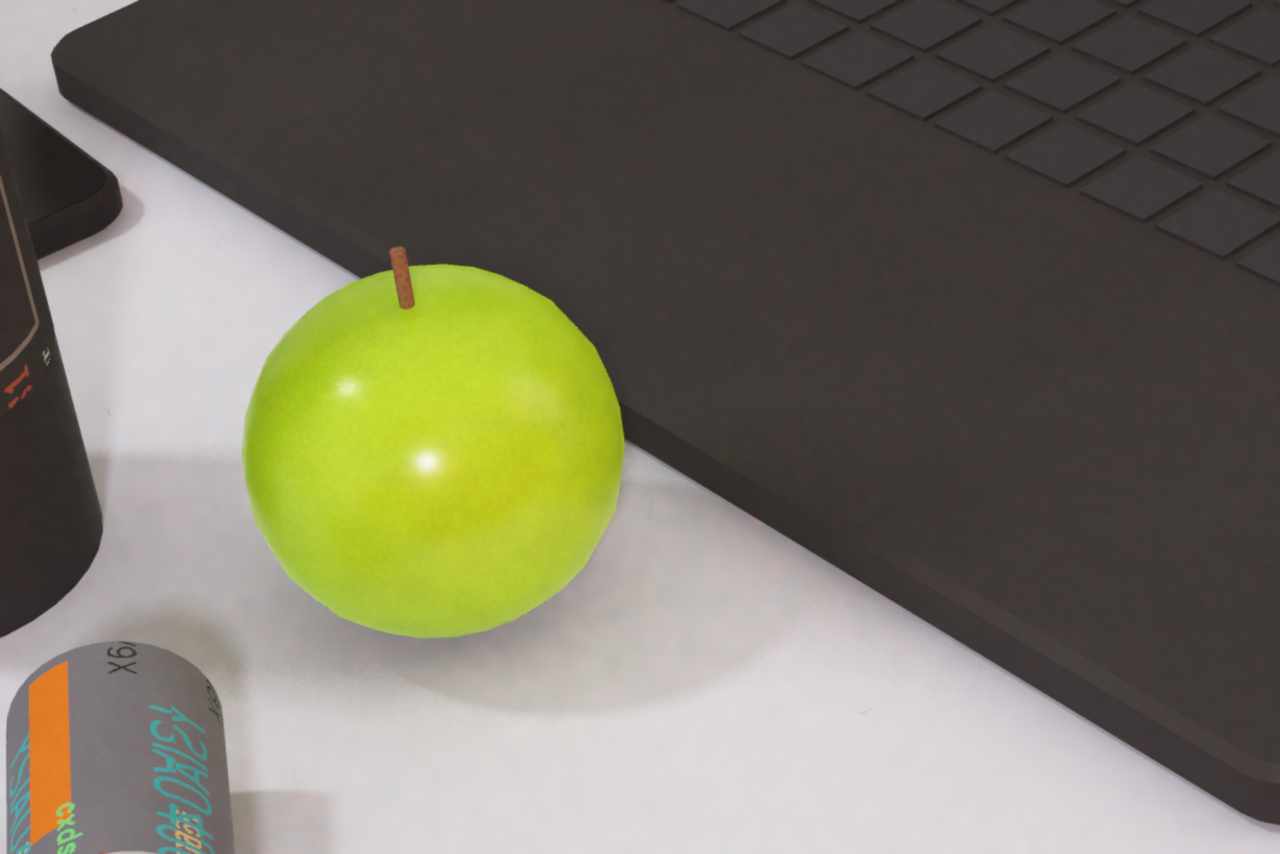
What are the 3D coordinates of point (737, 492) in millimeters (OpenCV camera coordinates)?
(16, 11, 550)

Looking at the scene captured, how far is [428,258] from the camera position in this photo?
60.9 centimetres

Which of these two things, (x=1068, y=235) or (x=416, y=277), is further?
(x=1068, y=235)

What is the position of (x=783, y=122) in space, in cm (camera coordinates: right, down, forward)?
(2.8, -5.9, 63.5)

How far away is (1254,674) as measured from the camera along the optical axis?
48.8 cm

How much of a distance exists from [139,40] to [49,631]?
0.607 feet

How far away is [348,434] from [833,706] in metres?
0.087

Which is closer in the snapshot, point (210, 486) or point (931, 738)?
point (931, 738)

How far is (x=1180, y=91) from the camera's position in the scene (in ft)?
2.053

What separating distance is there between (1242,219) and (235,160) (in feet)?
0.653

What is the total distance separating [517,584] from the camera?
51.2cm

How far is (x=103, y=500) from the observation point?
57.8 centimetres

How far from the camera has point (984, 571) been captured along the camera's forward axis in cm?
51.5

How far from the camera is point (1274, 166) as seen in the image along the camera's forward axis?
1.969 ft

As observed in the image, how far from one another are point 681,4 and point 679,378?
0.442 feet

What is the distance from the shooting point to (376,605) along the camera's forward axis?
513mm

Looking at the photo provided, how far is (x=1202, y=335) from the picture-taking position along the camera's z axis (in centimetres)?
56.1

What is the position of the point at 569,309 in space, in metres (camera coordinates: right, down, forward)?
(-0.013, -0.021, 0.589)

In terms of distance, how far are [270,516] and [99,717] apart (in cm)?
5.2

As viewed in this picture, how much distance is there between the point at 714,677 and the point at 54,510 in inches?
4.61
